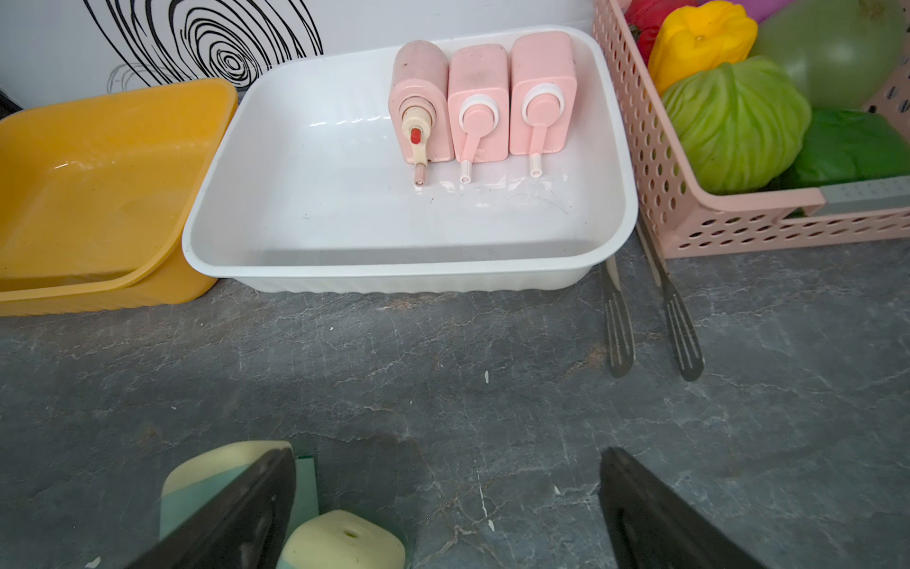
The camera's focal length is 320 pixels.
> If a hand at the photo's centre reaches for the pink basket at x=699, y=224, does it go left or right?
Right
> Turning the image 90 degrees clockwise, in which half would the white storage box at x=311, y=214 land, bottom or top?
Top
